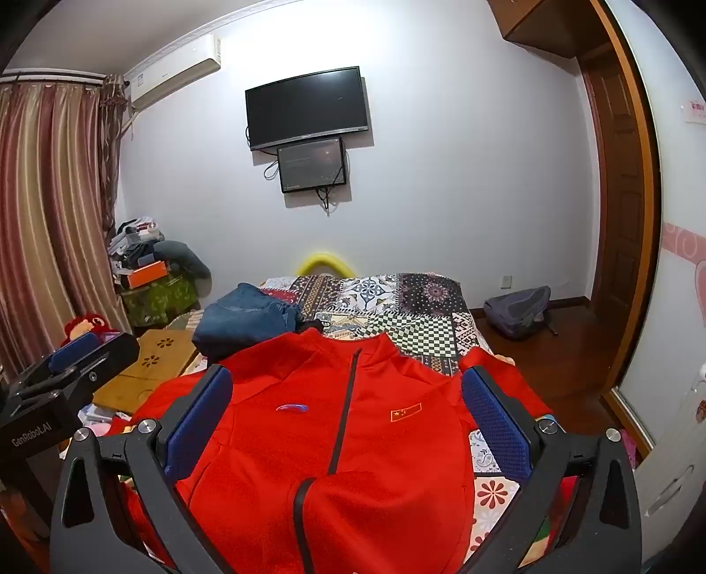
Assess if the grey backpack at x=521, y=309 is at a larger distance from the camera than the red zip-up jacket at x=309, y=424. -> yep
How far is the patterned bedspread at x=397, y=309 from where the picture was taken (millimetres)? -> 821 mm
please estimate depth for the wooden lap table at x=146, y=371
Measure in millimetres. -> 727 mm
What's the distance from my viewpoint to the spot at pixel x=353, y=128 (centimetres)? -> 131 cm
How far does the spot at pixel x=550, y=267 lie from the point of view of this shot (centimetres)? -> 149 cm
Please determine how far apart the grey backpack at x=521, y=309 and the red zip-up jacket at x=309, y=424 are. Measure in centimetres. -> 143 cm
